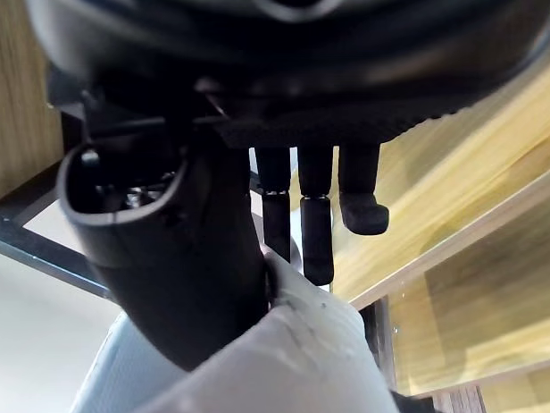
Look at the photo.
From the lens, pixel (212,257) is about 6.5 centimetres away.
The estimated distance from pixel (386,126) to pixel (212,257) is 5.4 centimetres.
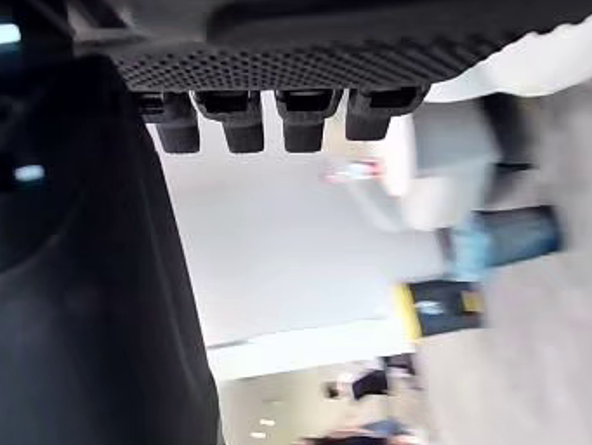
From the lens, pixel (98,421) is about 5.5 centimetres away.
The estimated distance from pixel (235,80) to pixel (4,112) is 3.6 centimetres.
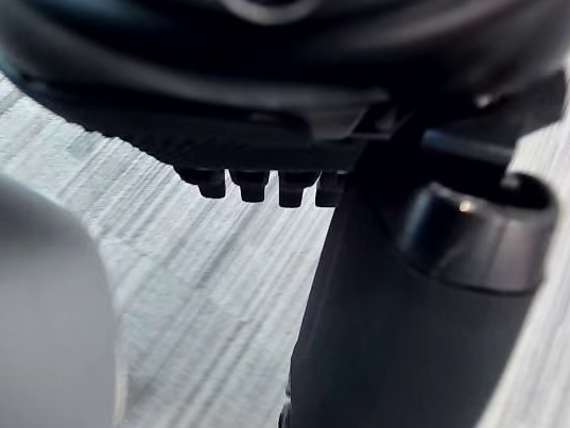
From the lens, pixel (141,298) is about 49.9 centimetres away.
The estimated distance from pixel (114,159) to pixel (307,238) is 36.4 centimetres.
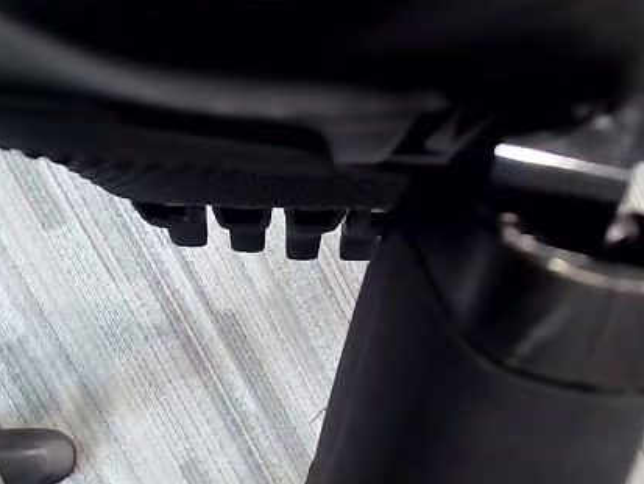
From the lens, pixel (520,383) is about 4.2 centimetres away.
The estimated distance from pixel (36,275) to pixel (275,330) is 28.8 centimetres.
